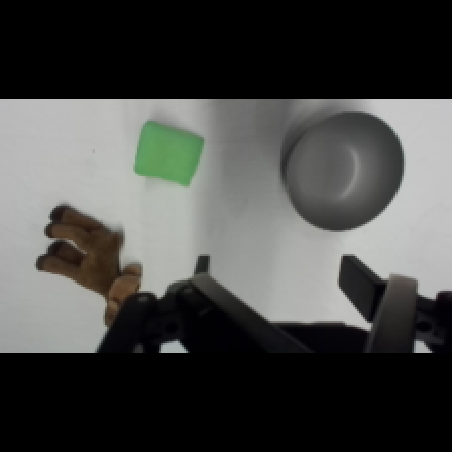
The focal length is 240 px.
1. Would you advise leaving a smaller empty area for the grey bowl at (348, 168) than for the green block at (166, 152) on a desk?
no
2. For a person standing where the camera is and facing the same way, which hand, left or right, is farther from the grey bowl at (348, 168)?
left
3. If a report wrongly lists one of the green block at (166, 152) or the grey bowl at (348, 168) as the smaller, which one does it list?
the grey bowl
